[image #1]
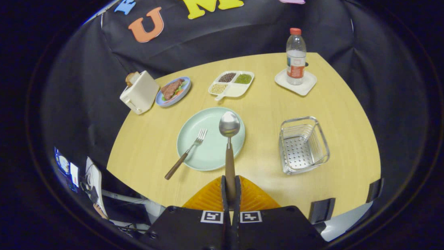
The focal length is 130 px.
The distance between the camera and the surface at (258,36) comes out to 22.4 in.
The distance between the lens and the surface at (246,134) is 13.7 in.
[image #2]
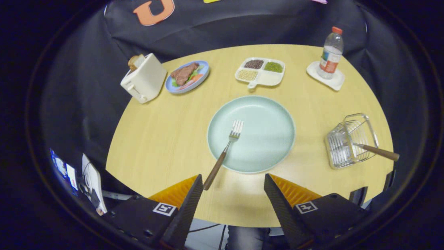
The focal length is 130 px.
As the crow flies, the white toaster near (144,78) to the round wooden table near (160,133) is 10.1 in.
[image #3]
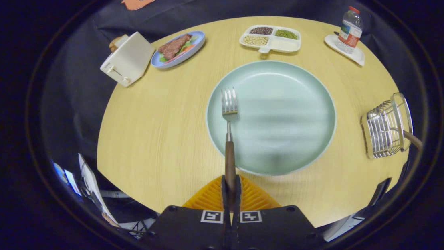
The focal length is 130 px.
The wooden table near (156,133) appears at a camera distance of 10.5 in.
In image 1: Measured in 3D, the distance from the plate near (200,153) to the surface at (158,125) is 10.8 in.
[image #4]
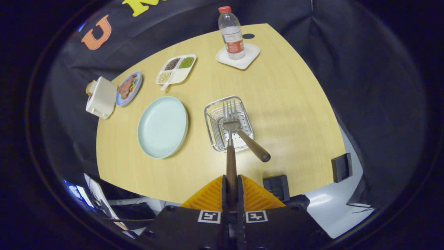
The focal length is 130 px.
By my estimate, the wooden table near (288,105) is 11.8 in from the camera.
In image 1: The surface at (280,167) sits 10.2 in from the camera.
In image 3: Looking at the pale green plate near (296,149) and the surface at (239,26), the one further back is the surface at (239,26).
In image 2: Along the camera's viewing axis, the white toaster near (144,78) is 15.9 in out.
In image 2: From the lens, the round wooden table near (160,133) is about 16.0 in away.
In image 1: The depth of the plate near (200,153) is 14.1 in.
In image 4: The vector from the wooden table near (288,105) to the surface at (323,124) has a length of 4.5 in.
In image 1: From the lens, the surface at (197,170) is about 12.1 in away.
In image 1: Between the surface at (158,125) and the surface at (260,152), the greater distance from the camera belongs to the surface at (158,125).
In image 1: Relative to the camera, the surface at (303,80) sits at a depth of 14.8 in.
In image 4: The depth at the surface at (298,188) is 8.8 in.
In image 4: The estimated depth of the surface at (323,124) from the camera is 10.1 in.
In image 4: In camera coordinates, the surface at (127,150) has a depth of 16.3 in.
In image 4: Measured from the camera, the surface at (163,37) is 21.7 in away.
